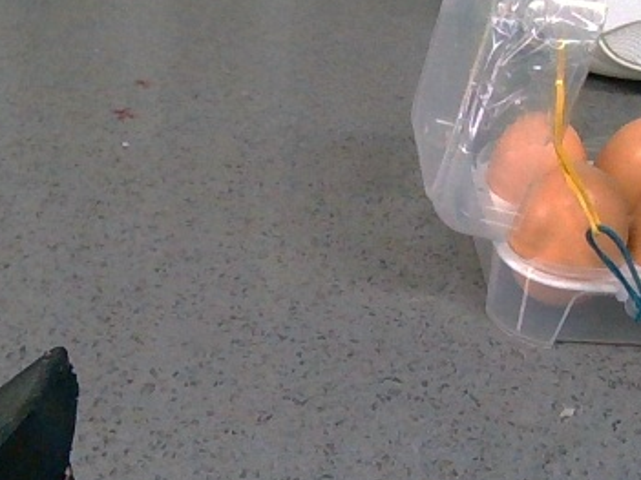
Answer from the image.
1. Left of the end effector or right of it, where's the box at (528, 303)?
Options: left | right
right
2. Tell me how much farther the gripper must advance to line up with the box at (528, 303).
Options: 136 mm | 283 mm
136 mm
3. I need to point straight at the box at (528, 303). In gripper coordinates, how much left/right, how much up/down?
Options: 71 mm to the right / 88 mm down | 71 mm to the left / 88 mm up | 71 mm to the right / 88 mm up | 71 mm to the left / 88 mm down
71 mm to the right / 88 mm down
